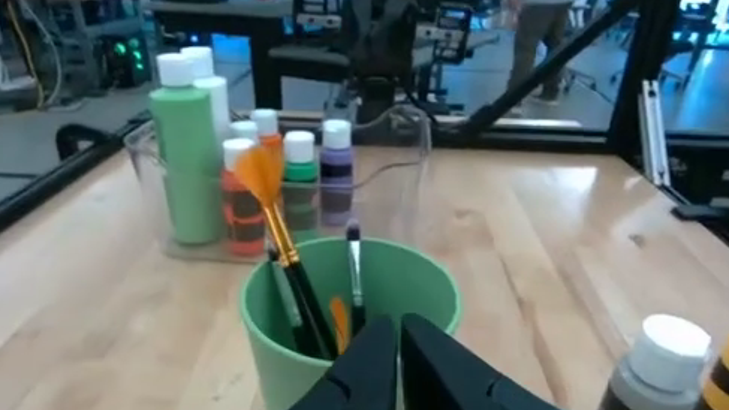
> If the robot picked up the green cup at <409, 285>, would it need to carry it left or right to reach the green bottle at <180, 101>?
left
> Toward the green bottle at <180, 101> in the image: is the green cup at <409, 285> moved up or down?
up
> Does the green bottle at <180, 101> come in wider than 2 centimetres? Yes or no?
yes
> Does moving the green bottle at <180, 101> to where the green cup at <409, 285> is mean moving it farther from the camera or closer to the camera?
closer
